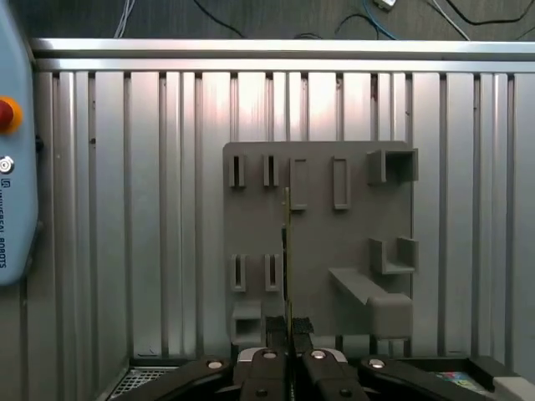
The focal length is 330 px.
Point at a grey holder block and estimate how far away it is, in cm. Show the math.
Position in the image: (405, 262)
Endpoints: (369, 256), (417, 256)
Size in pixels = 417 - 369 = 48 px
Physical size ≈ 4.9 cm
Depth = focal length * physical size / size in pixels = 330 * 4.9 / 48 = 33.7 cm
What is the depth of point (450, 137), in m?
0.377
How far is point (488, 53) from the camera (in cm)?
37.2
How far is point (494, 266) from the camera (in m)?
0.379
